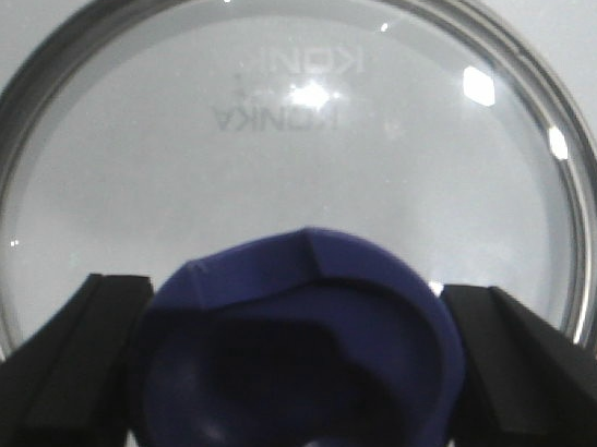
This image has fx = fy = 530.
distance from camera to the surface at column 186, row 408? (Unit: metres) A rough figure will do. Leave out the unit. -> 0.09
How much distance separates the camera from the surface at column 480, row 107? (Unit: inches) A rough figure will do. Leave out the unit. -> 6
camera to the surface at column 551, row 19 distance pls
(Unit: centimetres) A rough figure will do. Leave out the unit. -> 14
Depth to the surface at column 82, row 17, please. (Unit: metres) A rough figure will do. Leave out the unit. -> 0.14
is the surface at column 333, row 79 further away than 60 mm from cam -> Yes
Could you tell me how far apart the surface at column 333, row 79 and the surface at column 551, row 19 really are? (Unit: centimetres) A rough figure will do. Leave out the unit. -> 6
